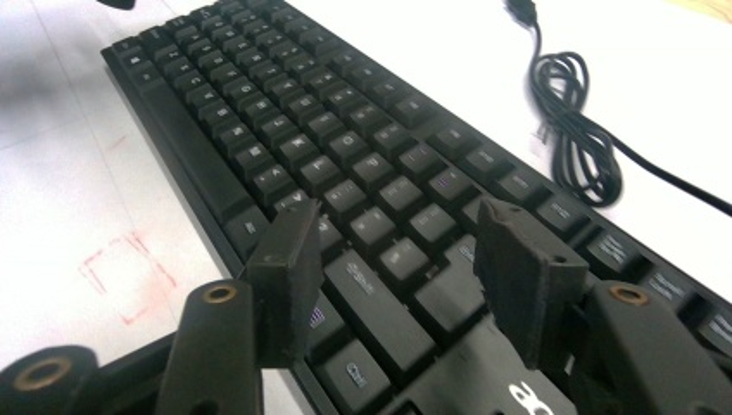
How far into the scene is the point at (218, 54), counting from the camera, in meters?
It's about 0.232 meters away.
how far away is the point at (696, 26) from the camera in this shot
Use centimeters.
Depth: 26.3 centimeters.
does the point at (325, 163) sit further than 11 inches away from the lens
no
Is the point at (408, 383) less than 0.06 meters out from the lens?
no
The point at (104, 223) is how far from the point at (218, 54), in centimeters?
~12.0 centimeters
